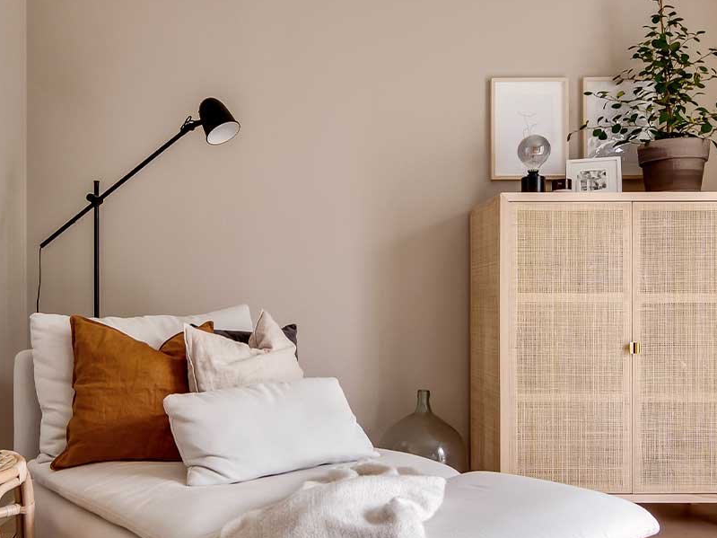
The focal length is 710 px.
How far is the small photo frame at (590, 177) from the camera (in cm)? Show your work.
Opposite edges: (566, 174), (621, 174)
True size ≈ 22.6 cm
Apparent size = 621 - 566 = 55 px
Depth = focal length * true size / apparent size = 710 * 22.6 / 55 = 291.7 cm
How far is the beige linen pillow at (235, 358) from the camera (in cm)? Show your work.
Opposite edges: (186, 358), (295, 344)
True size ≈ 32.6 cm
Apparent size = sqrt((295 - 186)^2 + (358 - 344)^2) = 110 px
Depth = focal length * true size / apparent size = 710 * 32.6 / 110 = 210.4 cm
